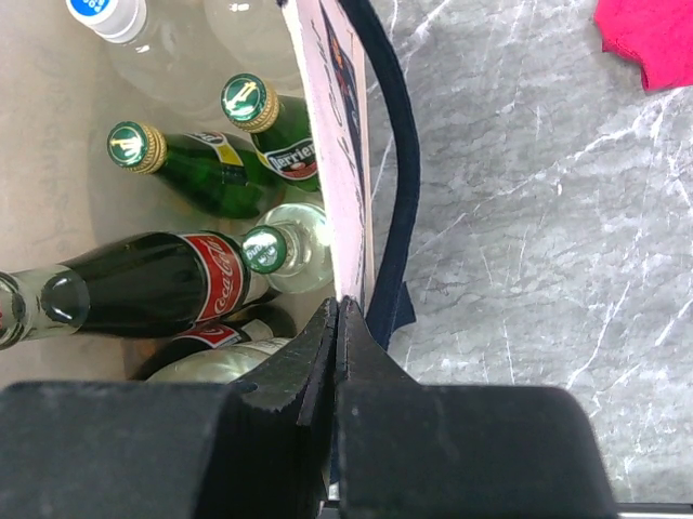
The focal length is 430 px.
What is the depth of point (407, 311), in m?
0.391
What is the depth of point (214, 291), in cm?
25.2
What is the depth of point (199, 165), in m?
0.275
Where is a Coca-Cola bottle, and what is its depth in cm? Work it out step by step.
Position in the image: (149, 285)
Edge pixels: (128, 238), (135, 336)
Span in the image = sqrt((135 - 128)^2 + (336 - 238)^2) = 98 px
True span ≈ 5.1 cm
Distance = focal length * true span / span in the image = 430 * 5.1 / 98 = 22.4 cm
